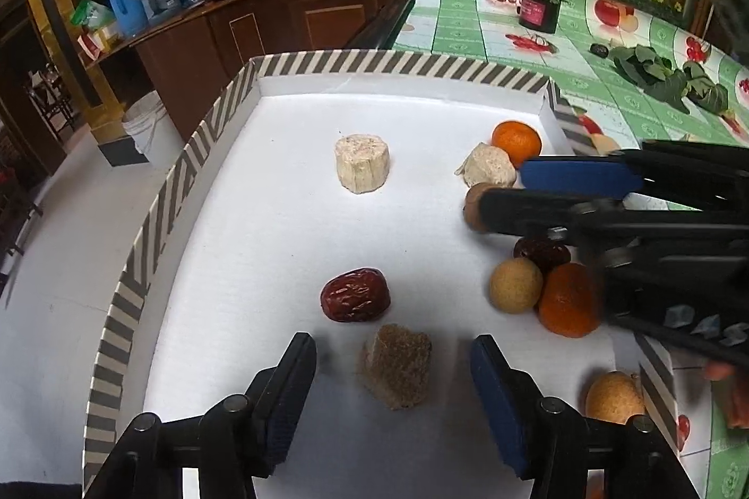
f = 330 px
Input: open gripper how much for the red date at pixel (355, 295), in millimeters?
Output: approx. 28 mm
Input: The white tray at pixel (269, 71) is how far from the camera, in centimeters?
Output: approx. 20.0 cm
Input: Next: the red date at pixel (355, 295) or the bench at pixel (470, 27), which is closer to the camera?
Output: the red date
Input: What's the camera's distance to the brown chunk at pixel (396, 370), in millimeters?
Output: approx. 110 mm
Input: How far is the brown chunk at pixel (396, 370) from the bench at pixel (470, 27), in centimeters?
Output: approx. 42.9 cm
